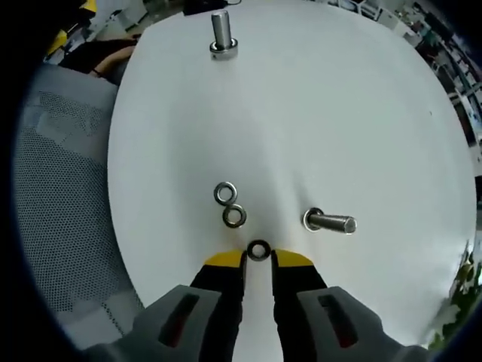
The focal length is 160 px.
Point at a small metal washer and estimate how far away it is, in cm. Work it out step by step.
Location: (231, 207)
Edges: (222, 216), (246, 216)
Span in pixels = 246 - 222 = 24 px
Actual span ≈ 2.0 cm
Distance = focal length × actual span / span in pixels = 160 × 2.0 / 24 = 13.3 cm
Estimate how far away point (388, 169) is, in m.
0.133
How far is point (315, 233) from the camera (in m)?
0.124
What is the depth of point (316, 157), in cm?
13.5
